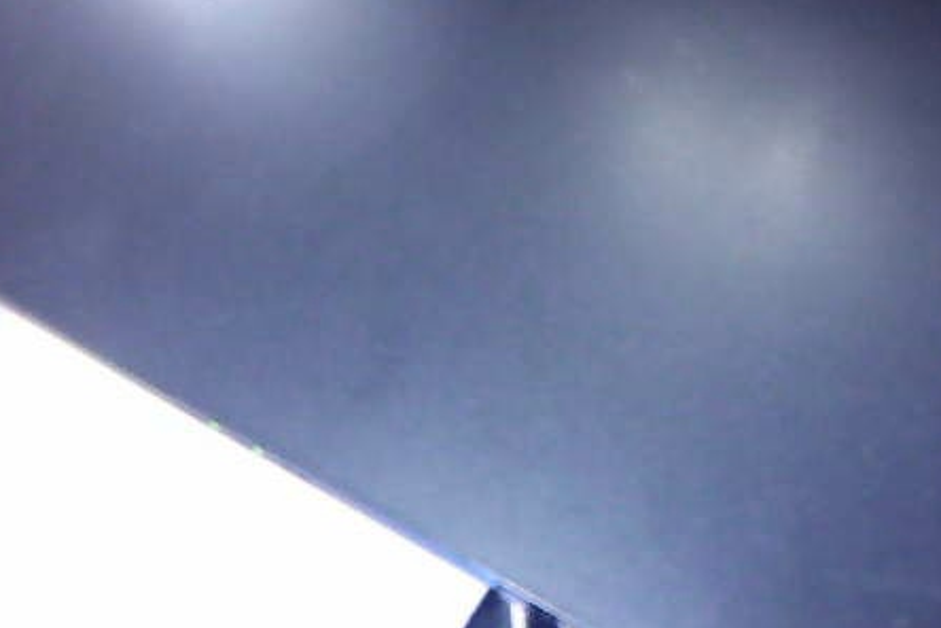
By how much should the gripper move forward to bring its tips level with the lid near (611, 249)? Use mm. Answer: 32
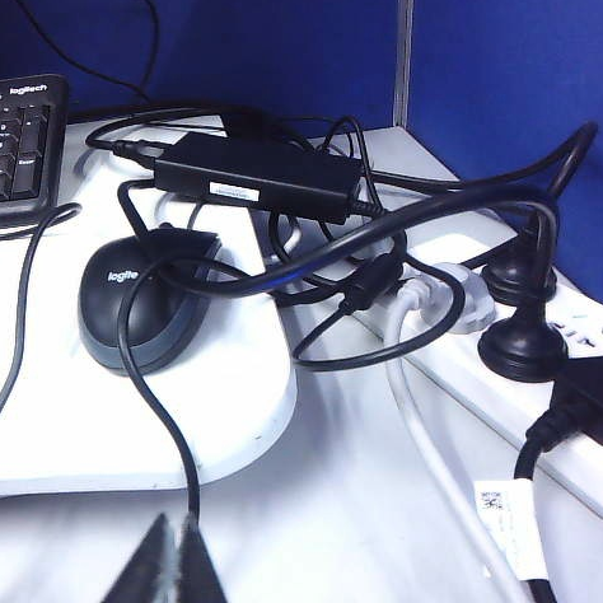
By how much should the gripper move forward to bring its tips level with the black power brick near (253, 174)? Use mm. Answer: 291
